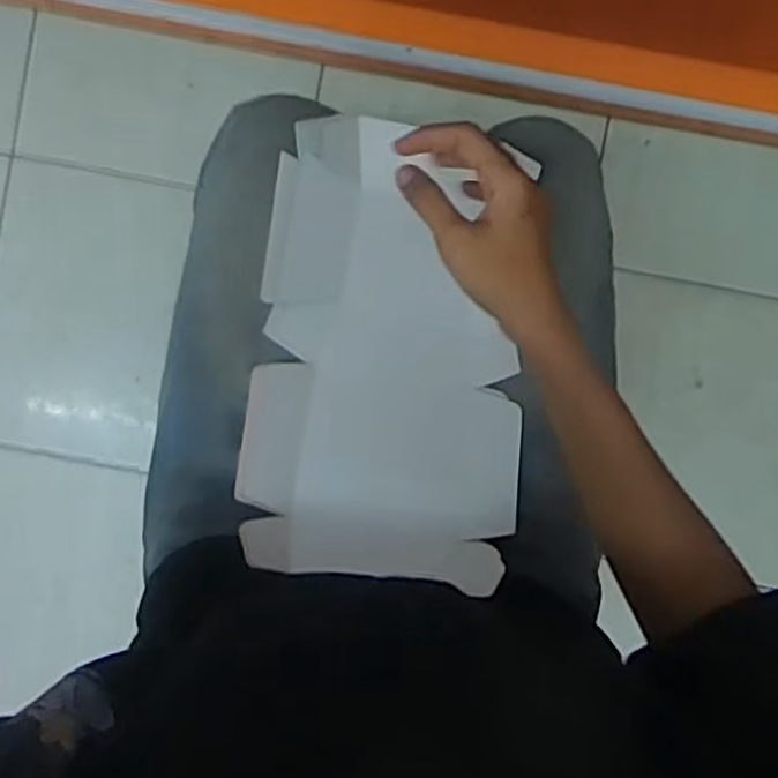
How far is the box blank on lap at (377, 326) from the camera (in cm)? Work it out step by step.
Edge pixels: (405, 123), (347, 572)
Real size ≈ 30.8 cm
Size in the image = √((405 - 347)² + (572 - 123)²) = 453 px
Focal length ≈ 820 px
Distance from the camera = focal length × real size / size in the image = 820 × 30.8 / 453 = 55.8 cm
